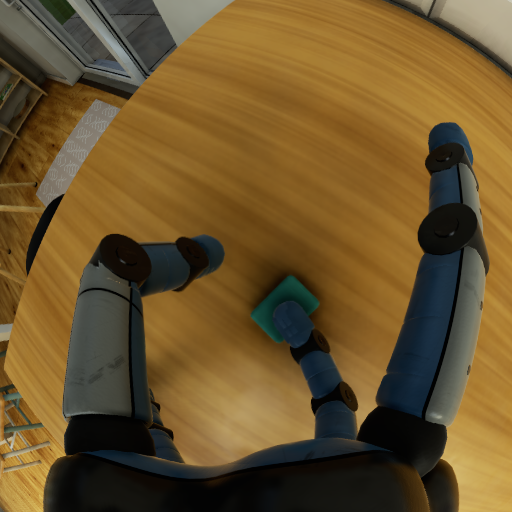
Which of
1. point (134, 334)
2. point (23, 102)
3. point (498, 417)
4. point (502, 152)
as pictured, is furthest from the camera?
point (23, 102)

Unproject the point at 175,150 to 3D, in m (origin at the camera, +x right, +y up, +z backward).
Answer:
(-0.064, 0.084, -0.193)

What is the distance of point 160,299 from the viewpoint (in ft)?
0.594

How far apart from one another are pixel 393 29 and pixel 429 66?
0.200 ft

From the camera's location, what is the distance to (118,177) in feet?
0.651

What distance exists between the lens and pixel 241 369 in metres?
0.168

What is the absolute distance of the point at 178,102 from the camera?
0.199 meters

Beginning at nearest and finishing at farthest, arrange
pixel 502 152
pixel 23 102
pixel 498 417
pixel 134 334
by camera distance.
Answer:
pixel 134 334 → pixel 498 417 → pixel 502 152 → pixel 23 102

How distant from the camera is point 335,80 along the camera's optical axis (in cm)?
18.1

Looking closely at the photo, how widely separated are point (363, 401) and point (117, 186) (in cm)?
25.2

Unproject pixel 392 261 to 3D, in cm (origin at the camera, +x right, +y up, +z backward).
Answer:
(9.2, -0.4, -16.2)

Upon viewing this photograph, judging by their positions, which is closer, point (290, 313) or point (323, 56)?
point (290, 313)

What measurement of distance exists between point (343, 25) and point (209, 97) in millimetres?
163

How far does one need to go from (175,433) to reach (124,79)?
72.68 inches

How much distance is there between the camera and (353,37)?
0.604 ft

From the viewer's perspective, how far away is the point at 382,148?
17.0 cm

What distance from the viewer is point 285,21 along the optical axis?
196 millimetres

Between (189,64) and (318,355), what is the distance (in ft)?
0.870

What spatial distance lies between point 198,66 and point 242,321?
228 mm

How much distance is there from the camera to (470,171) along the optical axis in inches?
2.39

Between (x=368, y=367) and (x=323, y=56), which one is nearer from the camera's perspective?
(x=368, y=367)

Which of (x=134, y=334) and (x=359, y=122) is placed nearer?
(x=134, y=334)

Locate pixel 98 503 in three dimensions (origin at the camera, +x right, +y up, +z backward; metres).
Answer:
(-0.022, -0.034, -0.020)
